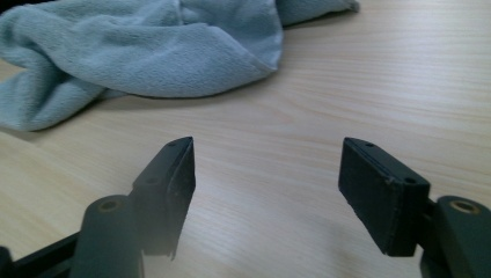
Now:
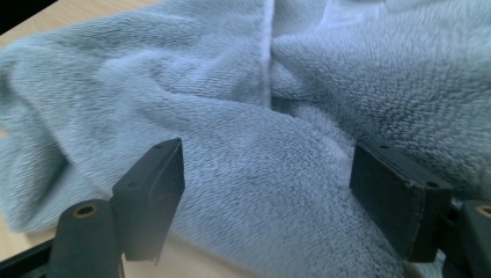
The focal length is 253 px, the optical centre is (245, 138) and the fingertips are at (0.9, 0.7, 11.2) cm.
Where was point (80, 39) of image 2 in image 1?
[58, 10]
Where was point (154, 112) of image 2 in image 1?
[116, 34]
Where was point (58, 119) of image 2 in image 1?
[52, 45]
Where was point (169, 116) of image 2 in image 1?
[125, 35]
